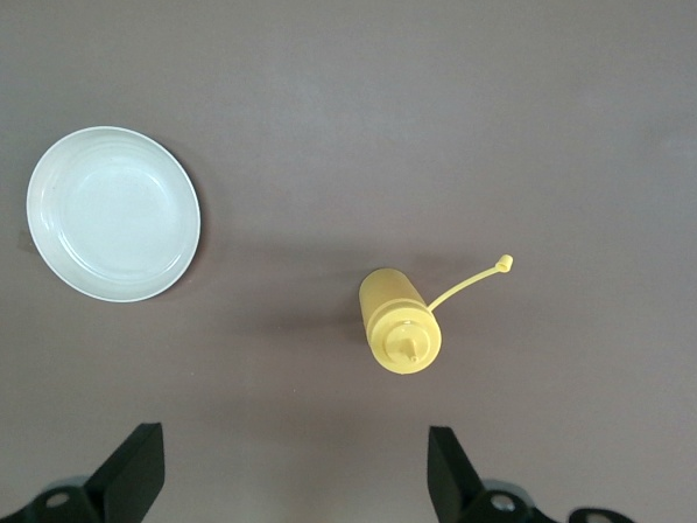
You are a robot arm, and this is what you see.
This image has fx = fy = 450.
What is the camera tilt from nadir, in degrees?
11 degrees
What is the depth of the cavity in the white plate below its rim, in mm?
17 mm
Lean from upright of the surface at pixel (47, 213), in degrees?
64 degrees
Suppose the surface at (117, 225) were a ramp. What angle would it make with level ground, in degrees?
1 degree
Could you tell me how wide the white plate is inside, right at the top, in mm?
186 mm
